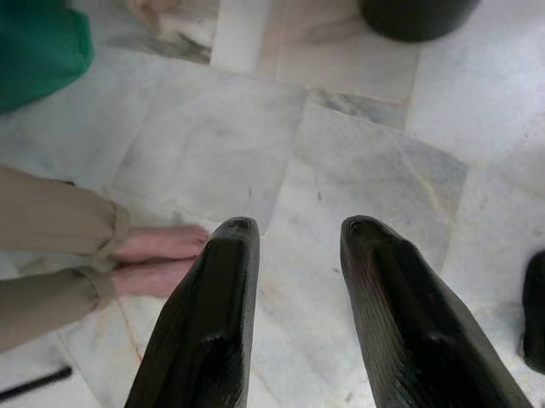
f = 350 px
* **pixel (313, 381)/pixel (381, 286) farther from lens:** pixel (313, 381)
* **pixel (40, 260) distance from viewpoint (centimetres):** 83.1
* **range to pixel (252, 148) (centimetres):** 71.1
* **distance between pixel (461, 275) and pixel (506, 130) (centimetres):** 27.1
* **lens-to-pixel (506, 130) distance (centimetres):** 61.4
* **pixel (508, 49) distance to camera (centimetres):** 62.5
